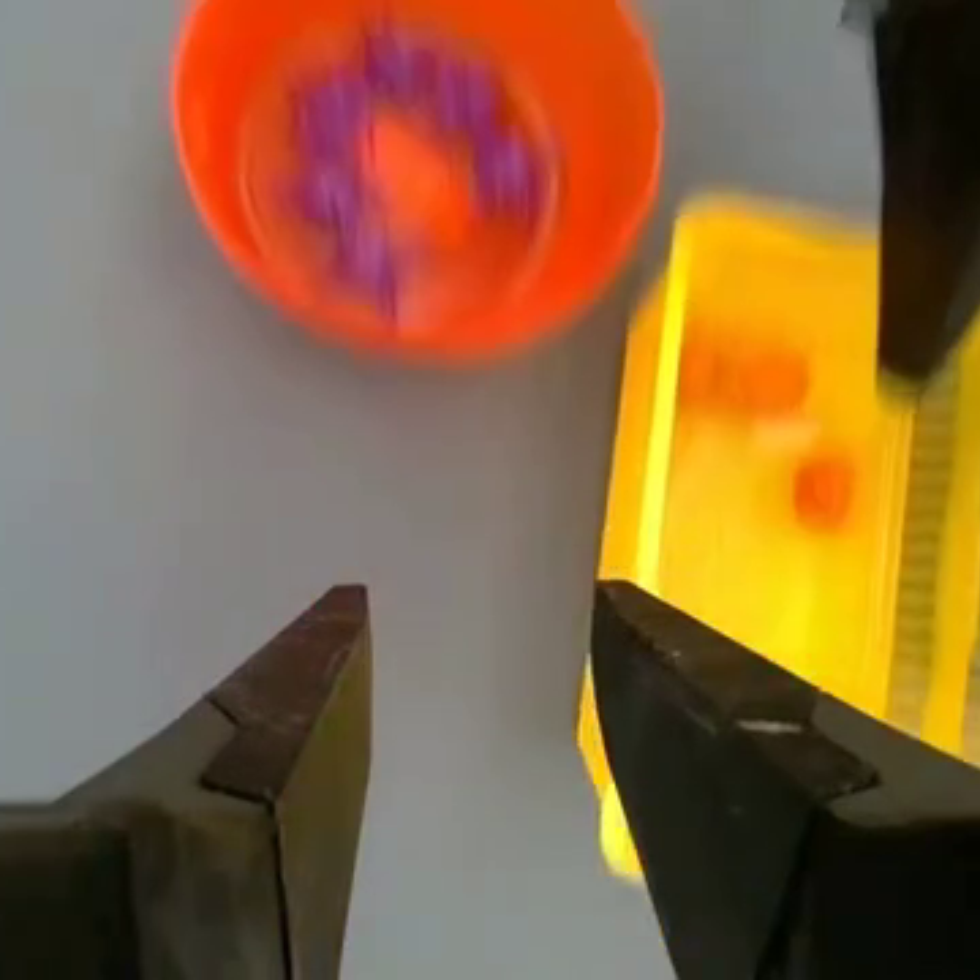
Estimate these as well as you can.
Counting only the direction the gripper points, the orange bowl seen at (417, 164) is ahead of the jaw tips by 7 in.
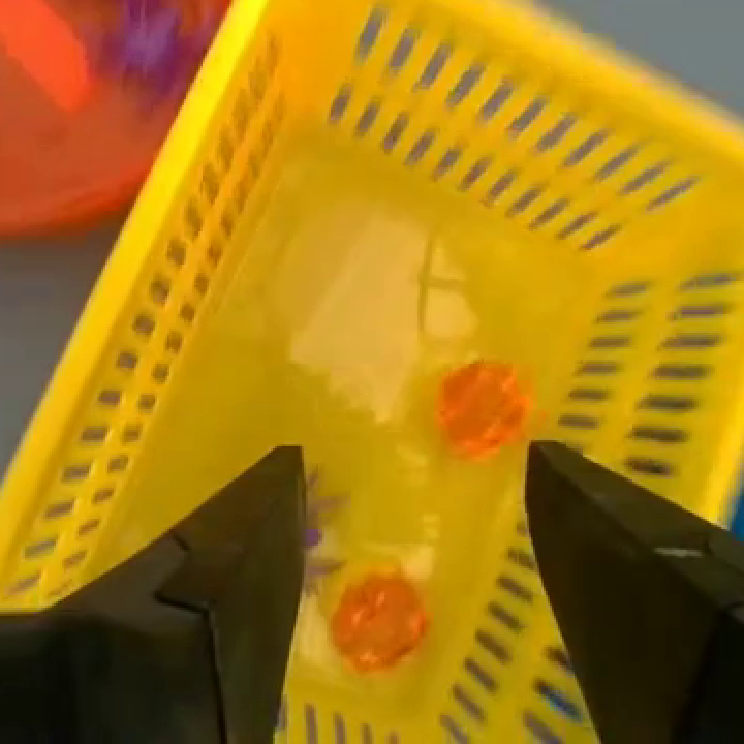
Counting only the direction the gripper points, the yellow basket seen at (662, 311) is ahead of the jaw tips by 2 in.
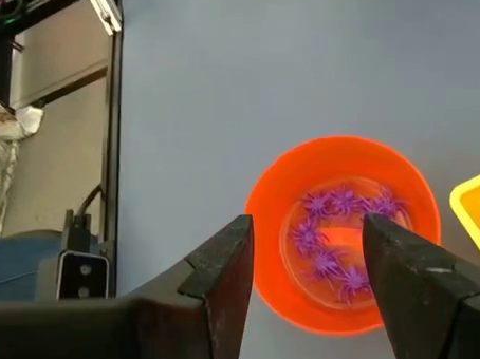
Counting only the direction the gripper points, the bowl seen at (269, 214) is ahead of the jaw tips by 5 in.
